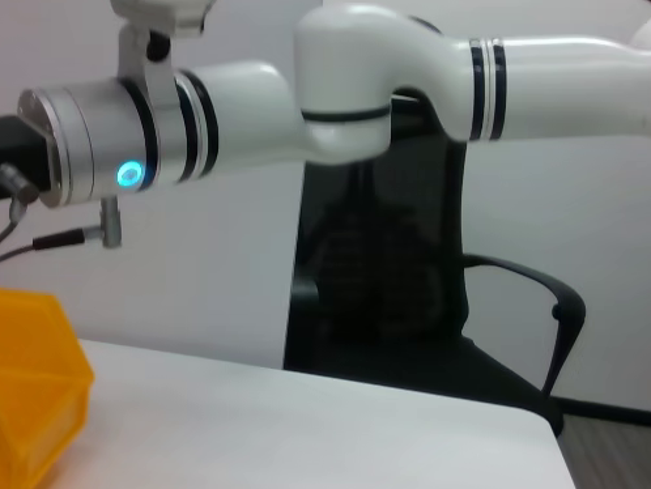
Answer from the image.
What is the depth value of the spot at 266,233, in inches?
approx. 33.7 in
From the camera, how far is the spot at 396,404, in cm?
approx. 78.0 cm
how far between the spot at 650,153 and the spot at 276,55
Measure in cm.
approx. 206.6 cm
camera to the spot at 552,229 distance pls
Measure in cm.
approx. 264.0 cm
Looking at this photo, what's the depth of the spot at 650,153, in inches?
approx. 101.7 in
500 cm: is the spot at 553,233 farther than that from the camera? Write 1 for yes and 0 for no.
0
